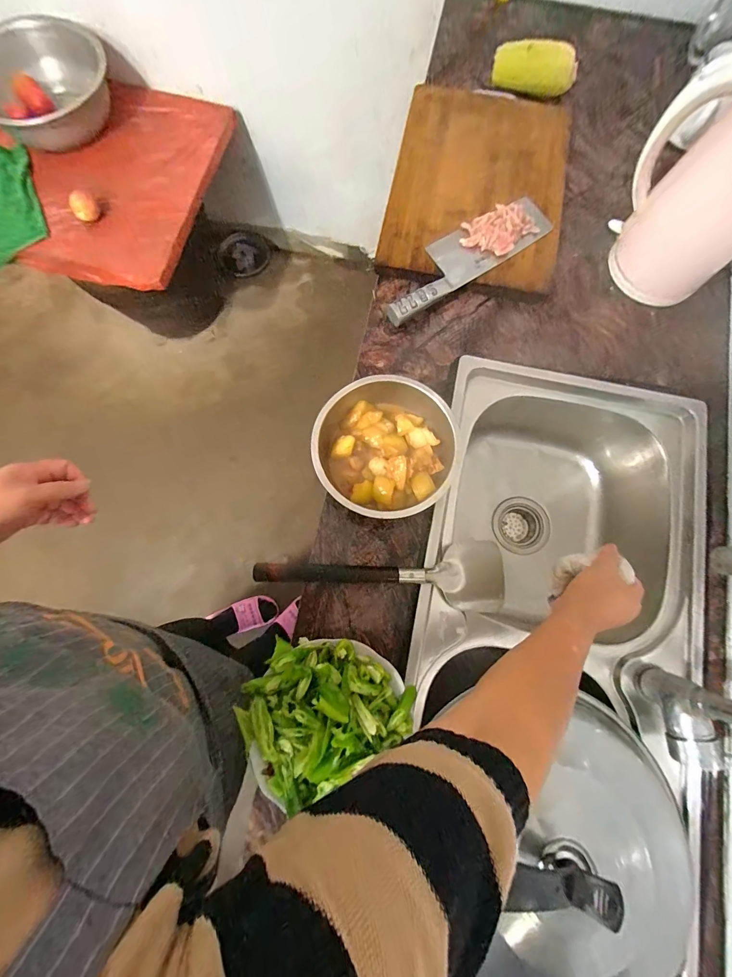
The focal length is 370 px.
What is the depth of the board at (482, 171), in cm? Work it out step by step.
Edges: (518, 98), (485, 286)
Physical span ≈ 30.9 cm
Span in pixels = √((518 − 485)² + (286 − 98)²) = 191 px
Distance = focal length × physical span ÷ span in pixels = 370 × 30.9 ÷ 191 = 59.9 cm
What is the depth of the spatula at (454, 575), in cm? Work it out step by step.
Edges: (252, 575), (505, 577)
Physical span ≈ 35.1 cm
Span in pixels = √((505 − 252)² + (577 − 575)²) = 253 px
Distance = focal length × physical span ÷ span in pixels = 370 × 35.1 ÷ 253 = 51.3 cm
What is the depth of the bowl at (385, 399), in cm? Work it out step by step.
Edges: (309, 447), (456, 447)
Physical span ≈ 20.3 cm
Span in pixels = 456 − 309 = 147 px
Distance = focal length × physical span ÷ span in pixels = 370 × 20.3 ÷ 147 = 51.1 cm
